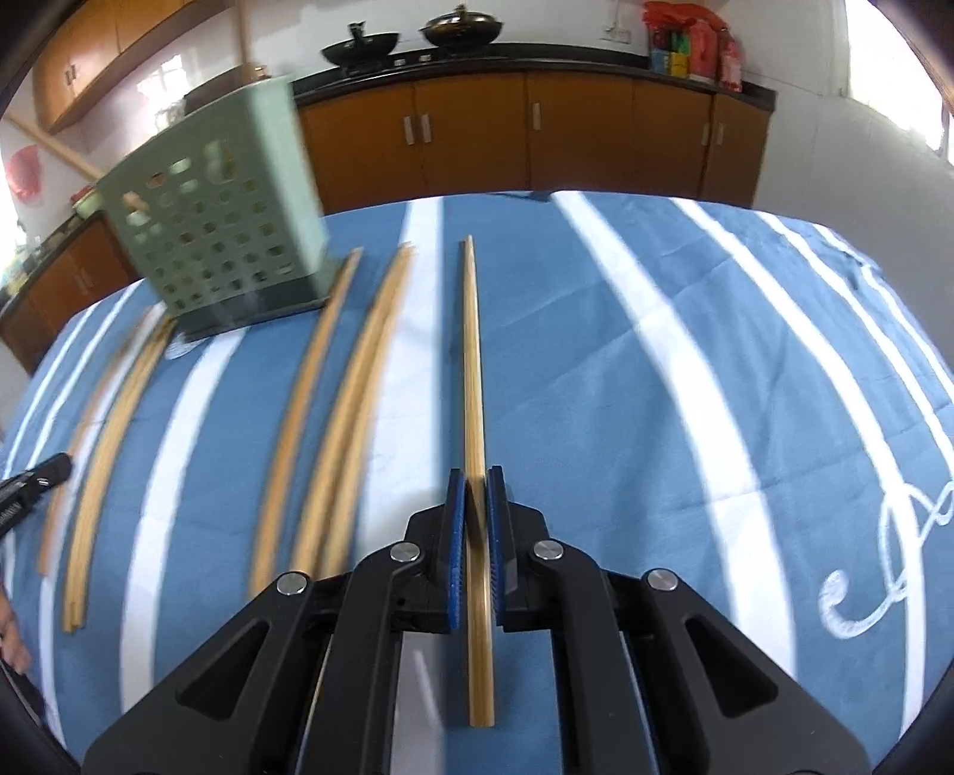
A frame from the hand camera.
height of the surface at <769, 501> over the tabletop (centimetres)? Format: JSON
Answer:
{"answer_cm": 0.0}
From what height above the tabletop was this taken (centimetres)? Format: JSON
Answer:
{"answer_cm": 12.2}
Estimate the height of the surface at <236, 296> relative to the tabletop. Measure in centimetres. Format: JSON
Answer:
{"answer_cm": 2.2}
